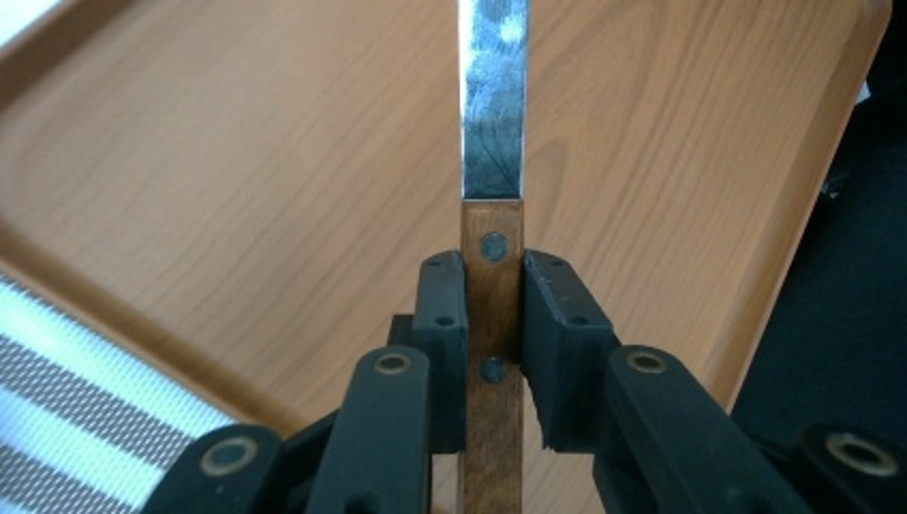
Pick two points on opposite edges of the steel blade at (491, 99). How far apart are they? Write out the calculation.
Real size ≈ 1.2 cm
Edge pixels: (460, 99), (525, 99)
Size in the image = 525 - 460 = 65 px
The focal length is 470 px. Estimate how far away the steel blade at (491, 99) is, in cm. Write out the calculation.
Depth = focal length × real size / size in the image = 470 × 1.2 / 65 = 8.7 cm
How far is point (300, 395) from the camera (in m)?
0.15
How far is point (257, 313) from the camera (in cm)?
15.2
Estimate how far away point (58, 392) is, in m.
0.14
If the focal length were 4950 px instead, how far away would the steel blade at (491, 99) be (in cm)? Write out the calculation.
Depth = focal length × real size / size in the image = 4950 × 1.2 / 65 = 91.4 cm
